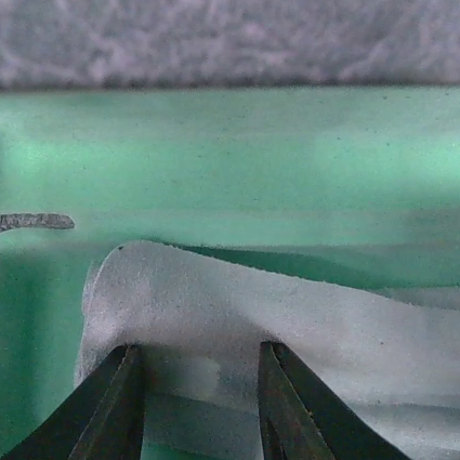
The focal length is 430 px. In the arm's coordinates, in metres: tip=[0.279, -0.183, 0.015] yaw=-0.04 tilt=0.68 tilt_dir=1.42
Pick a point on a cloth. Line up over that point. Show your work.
Cloth: pixel (444, 380)
Spot straight below the gripper: (201, 370)
Error right in the picture ≈ 0.054 m
Error up in the picture ≈ -0.003 m
Picture right, in the arm's axes = (cos(yaw), sin(yaw)) = (cos(-0.04), sin(-0.04)) = (0.999, -0.040)
Picture up, in the arm's axes = (-sin(yaw), cos(yaw)) = (0.040, 0.999)
Move = error right · picture right + error up · picture up = 0.054 · (0.999, -0.040) + (-0.003) · (0.040, 0.999) = (0.054, -0.005) m
Goal = tip + move = (0.279, -0.183) + (0.054, -0.005) = (0.333, -0.188) m
Length of the move = √(0.054² + (-0.005)²) = 0.054 m
Already lined up (within 0.02 m)? 0.054 ≥ 0.02, so no
